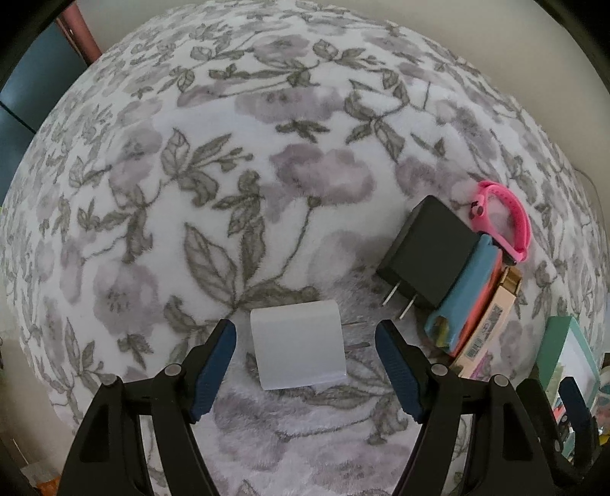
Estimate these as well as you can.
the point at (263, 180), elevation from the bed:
0 in
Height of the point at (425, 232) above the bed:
1 in
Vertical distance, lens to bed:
5 in
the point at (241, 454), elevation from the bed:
0 in
